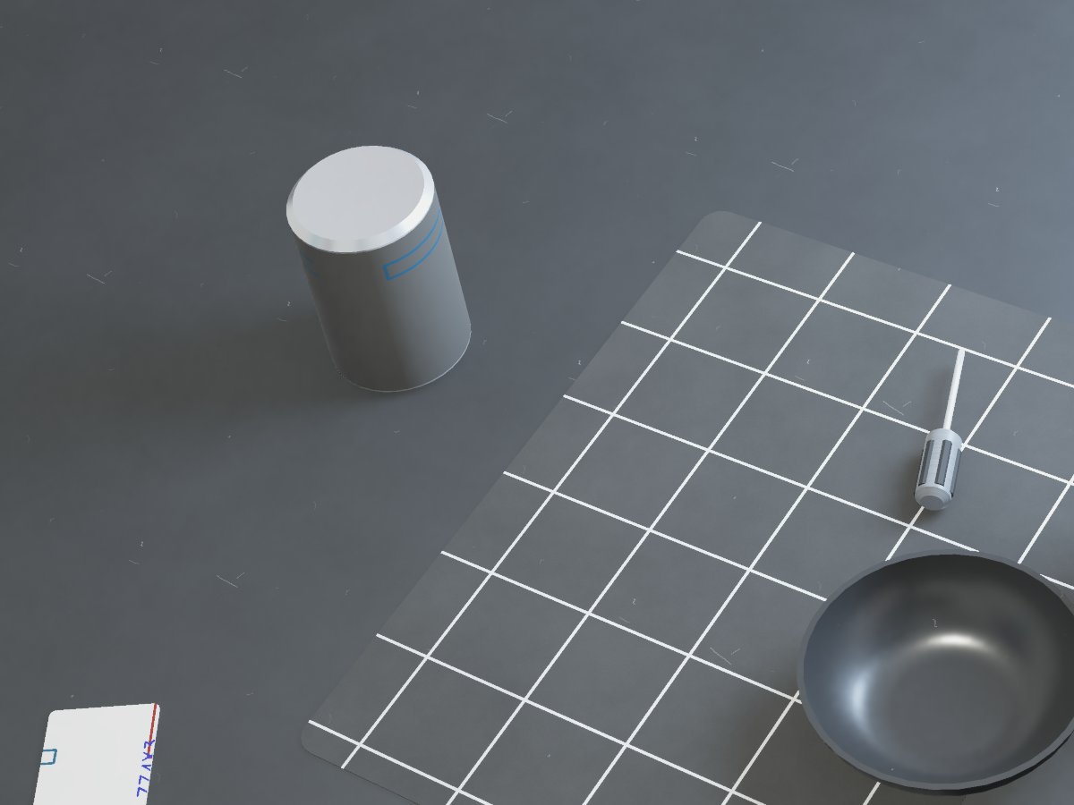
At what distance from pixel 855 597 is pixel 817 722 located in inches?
2.93

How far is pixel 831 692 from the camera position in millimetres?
1259

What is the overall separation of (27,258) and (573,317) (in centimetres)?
31.6

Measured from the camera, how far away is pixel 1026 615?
126.7 cm

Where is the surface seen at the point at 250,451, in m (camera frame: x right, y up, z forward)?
(-0.145, -0.025, 1.435)

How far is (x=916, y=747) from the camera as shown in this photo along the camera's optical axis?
124.7 cm

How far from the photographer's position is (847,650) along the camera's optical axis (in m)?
1.27

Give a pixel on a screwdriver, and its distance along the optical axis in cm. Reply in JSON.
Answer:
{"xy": [941, 456], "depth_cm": 133.6}

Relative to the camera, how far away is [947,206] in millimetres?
1471

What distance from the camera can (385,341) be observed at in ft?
4.63

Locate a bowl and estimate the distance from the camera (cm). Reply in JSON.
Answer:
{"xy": [941, 672], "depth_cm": 127.1}

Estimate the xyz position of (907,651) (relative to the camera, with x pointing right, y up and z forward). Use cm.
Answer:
(16.8, -11.3, 128.1)

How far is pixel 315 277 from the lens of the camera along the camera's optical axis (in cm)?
139.5

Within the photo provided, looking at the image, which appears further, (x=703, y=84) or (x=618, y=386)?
(x=703, y=84)

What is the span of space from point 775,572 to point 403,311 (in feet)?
0.75

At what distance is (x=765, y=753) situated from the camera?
126.2 cm

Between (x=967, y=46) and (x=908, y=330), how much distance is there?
21.3 cm

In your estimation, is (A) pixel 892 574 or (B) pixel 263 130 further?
(B) pixel 263 130

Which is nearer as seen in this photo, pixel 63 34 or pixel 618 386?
pixel 618 386
